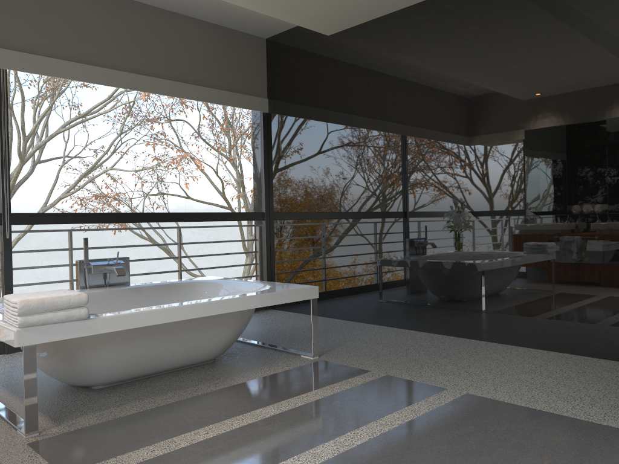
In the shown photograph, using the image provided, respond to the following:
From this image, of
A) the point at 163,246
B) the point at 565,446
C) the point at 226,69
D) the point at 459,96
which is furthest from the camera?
the point at 163,246

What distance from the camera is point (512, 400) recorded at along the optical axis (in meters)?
2.79

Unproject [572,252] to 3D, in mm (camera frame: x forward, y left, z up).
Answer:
(3680, -1803, -180)

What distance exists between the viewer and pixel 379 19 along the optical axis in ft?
15.8

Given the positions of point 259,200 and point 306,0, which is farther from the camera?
point 259,200

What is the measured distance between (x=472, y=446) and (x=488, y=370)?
1.20 meters

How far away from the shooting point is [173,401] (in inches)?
114

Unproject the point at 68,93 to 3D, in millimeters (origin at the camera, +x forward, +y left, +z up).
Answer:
(6179, 2784, 1537)

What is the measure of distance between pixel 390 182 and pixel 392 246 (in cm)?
57

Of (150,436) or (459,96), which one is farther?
(459,96)

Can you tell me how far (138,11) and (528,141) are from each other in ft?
11.7

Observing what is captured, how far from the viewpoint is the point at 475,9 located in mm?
4147

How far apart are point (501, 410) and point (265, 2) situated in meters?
3.54

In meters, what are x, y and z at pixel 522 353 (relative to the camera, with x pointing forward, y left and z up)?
(3.75, -1.49, -0.89)

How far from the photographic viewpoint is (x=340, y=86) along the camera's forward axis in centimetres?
516

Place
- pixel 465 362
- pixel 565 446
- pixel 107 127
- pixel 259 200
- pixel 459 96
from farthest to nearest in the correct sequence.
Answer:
pixel 259 200, pixel 107 127, pixel 459 96, pixel 465 362, pixel 565 446

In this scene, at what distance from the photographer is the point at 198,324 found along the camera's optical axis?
11.0 ft

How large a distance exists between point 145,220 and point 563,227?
3485mm

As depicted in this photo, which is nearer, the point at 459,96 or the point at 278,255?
the point at 459,96

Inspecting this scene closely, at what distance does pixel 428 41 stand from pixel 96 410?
12.0 ft

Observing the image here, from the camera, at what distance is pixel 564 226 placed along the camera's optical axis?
3709 millimetres

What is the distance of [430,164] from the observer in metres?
4.46

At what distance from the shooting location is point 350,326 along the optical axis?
4.88 metres
